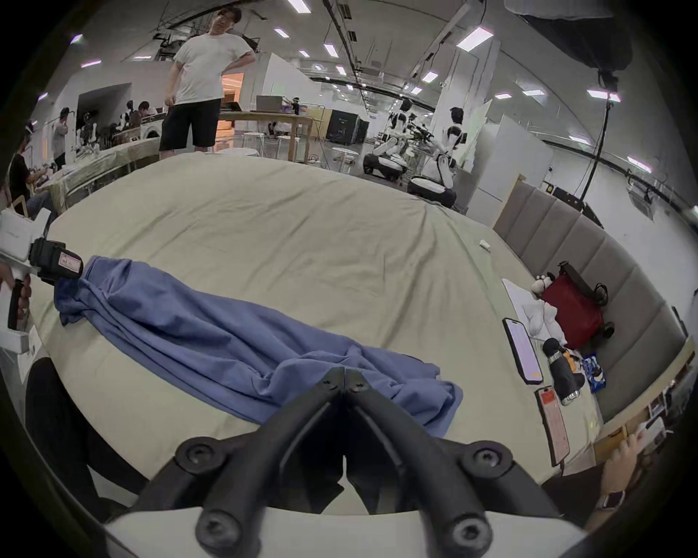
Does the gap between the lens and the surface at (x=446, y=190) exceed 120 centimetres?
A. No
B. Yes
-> B
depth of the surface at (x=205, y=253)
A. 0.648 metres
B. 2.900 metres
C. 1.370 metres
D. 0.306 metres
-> D
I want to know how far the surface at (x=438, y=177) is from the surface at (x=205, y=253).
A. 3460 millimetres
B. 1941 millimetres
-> A
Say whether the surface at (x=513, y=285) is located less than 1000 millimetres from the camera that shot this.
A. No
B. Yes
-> B
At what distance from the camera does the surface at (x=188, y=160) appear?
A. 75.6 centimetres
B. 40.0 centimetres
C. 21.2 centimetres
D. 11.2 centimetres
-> A
